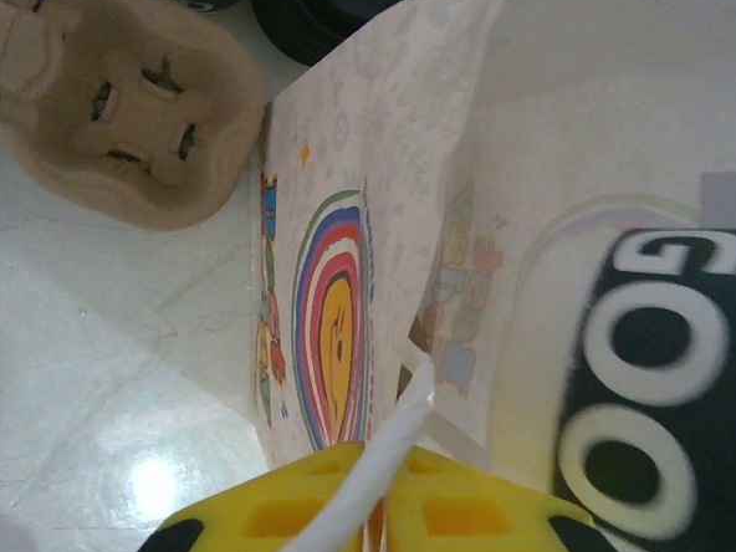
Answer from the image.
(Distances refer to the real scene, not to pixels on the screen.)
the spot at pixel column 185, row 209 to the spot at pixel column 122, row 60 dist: 3.3 inches.
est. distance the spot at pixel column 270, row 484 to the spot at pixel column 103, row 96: 10.2 inches.
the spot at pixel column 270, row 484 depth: 2.8 inches.
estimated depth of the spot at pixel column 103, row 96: 10.2 inches.
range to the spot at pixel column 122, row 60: 10.0 inches.
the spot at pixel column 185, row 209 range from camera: 10.0 inches.
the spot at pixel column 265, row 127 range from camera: 10.3 inches.
